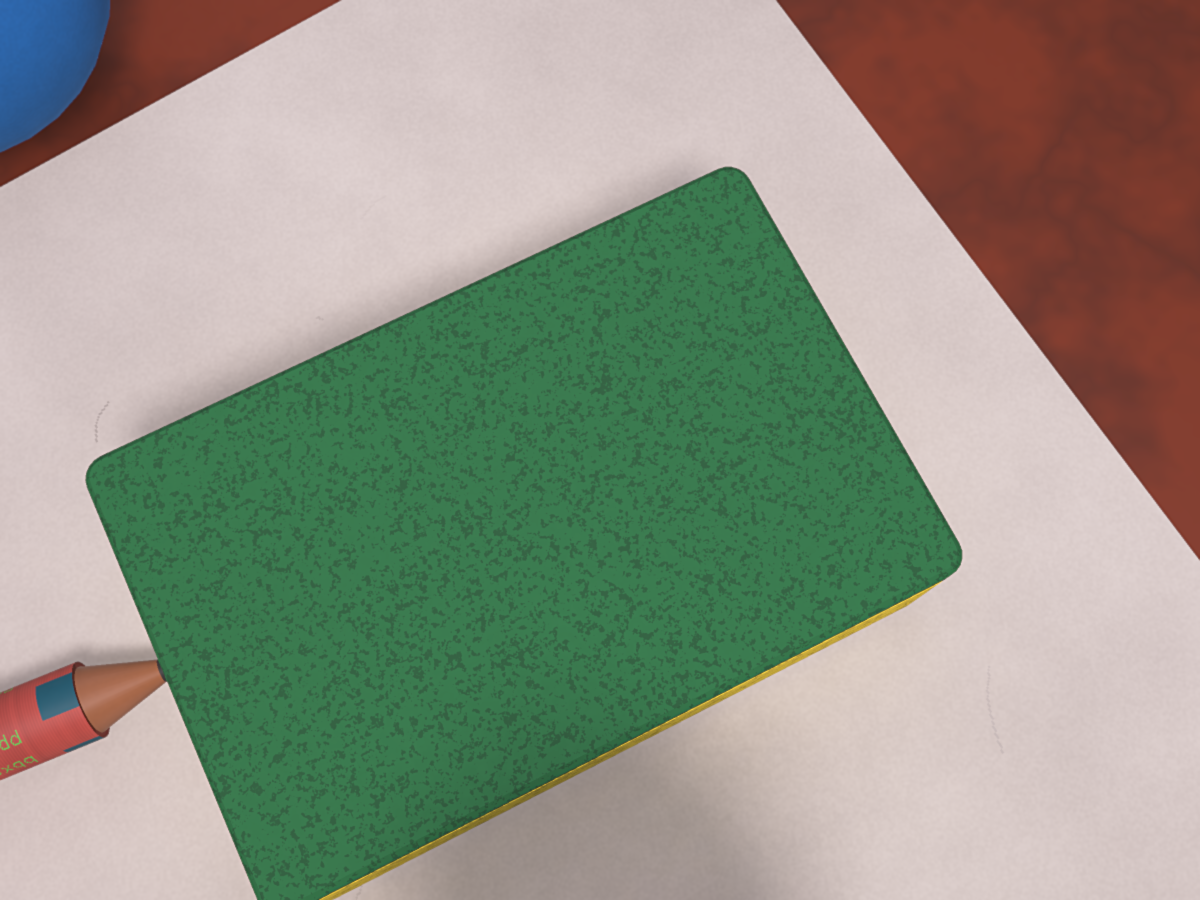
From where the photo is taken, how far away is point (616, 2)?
0.865ft

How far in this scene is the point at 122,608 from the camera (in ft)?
0.770

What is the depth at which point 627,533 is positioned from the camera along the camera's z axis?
7.99 inches

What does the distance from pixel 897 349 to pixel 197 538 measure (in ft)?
0.407

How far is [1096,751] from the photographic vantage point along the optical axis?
0.227m

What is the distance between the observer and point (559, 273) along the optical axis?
21.4 cm

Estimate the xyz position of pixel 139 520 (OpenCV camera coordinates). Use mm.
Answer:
(-68, 10, 204)

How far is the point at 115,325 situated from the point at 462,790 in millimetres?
112

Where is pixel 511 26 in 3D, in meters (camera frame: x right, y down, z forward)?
(-0.017, -0.081, 0.263)

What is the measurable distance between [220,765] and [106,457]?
0.163 feet

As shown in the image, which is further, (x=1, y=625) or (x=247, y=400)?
(x=1, y=625)

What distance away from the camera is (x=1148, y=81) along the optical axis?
0.259 meters

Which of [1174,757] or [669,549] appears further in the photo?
[1174,757]

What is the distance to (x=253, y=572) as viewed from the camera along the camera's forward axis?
0.202 metres

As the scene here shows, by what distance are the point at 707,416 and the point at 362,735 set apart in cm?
6.9

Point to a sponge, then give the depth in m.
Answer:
(514, 535), 0.203 m

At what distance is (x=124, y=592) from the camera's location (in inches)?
9.26
